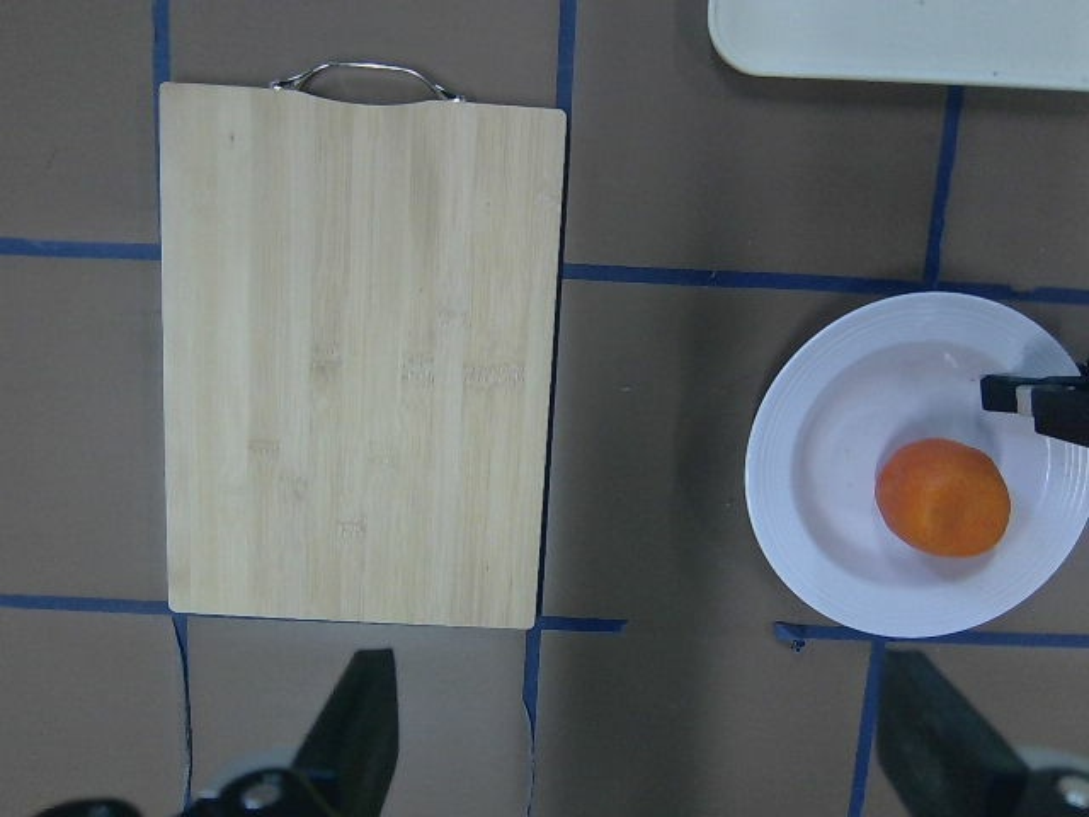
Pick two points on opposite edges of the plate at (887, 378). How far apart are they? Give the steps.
Real span ≈ 22.2 cm
Edges: (917, 295), (917, 635)
Span in pixels = 635 − 295 = 340 px
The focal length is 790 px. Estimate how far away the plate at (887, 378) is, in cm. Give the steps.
Depth = focal length × real span ÷ span in pixels = 790 × 22.2 ÷ 340 = 51.6 cm
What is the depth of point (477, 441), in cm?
51.1
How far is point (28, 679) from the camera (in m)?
0.55
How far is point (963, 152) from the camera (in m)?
0.49
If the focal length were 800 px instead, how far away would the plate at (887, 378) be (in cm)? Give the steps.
Depth = focal length × real span ÷ span in pixels = 800 × 22.2 ÷ 340 = 52.2 cm
